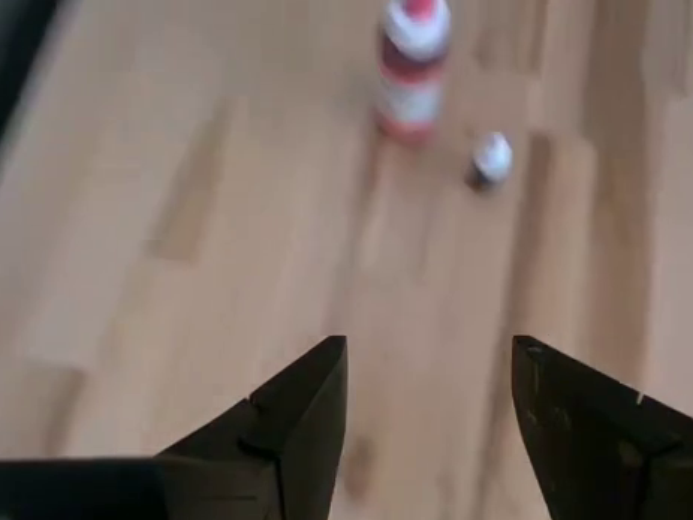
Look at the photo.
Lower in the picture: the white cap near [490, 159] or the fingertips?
the fingertips
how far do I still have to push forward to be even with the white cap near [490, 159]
about 17.2 centimeters
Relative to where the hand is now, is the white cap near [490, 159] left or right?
right
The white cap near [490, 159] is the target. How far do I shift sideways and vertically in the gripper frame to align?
4.5 centimeters right, 2.0 centimeters up
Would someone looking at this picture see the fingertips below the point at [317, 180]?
yes
